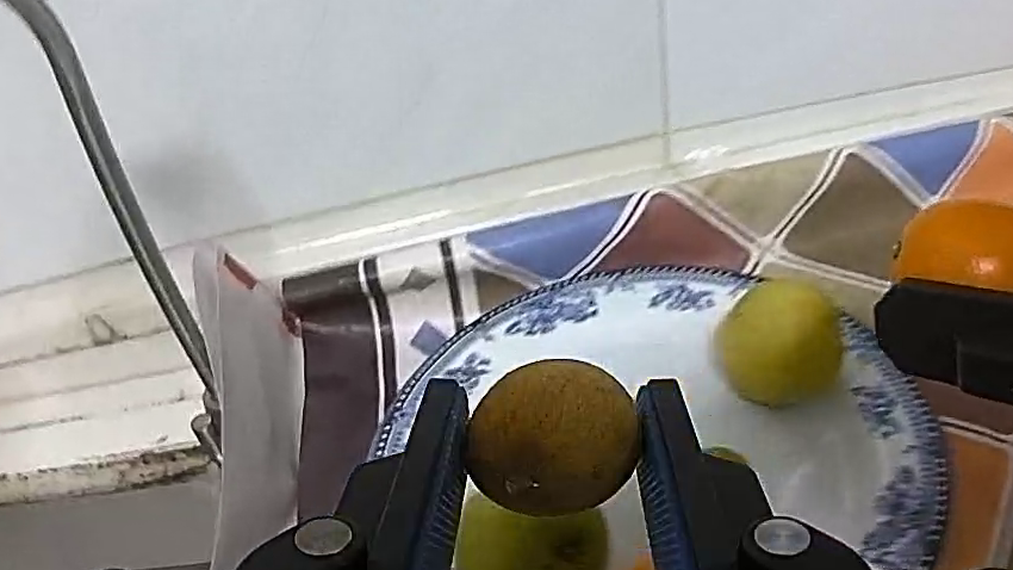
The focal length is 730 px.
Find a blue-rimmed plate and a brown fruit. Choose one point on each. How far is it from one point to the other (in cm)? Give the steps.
Blue-rimmed plate: pixel (853, 460), depth: about 25.1 cm
Brown fruit: pixel (555, 434), depth: about 10.6 cm
Gap in the image plane: about 13.0 cm
Depth gap = 25.1 - 10.6 = 14.5 cm
Straight-line distance = sqrt(gap in the image plane^2 + depth gap^2) = sqrt(13.0^2 + 14.5^2) = 19.5 cm
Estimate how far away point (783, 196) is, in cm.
36.2
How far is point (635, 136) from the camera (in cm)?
36.2
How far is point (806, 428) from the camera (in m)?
0.27
